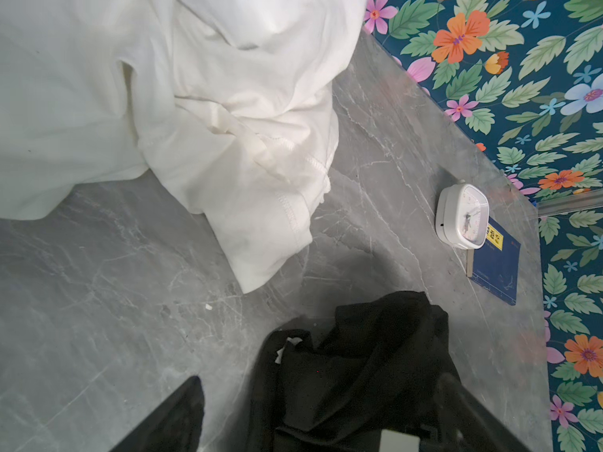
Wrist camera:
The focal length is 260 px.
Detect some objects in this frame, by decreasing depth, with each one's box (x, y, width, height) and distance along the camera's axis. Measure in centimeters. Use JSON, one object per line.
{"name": "dark blue book", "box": [467, 217, 53, 89], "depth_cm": 52.3}
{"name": "white alarm clock", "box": [435, 183, 54, 66], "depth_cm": 42.4}

